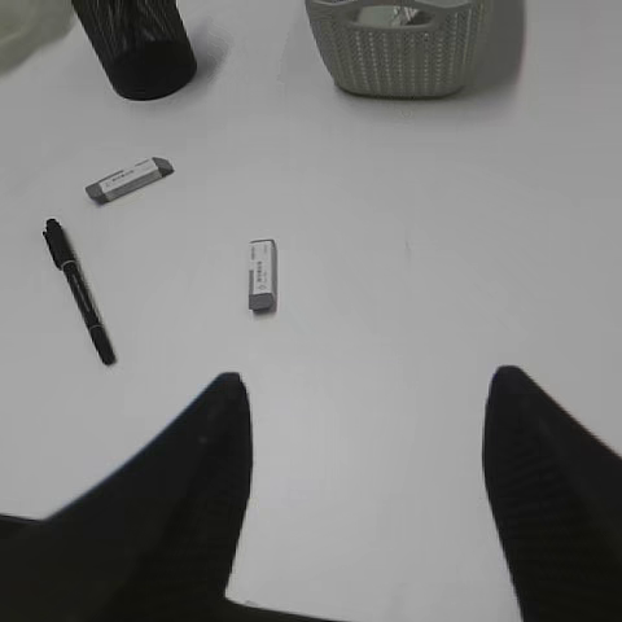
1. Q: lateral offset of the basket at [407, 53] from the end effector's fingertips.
3.6 cm to the right to line up with the basket.
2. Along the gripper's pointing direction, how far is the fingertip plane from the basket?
I'd say 40.6 cm.
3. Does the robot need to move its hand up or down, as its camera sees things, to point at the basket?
Shift up.
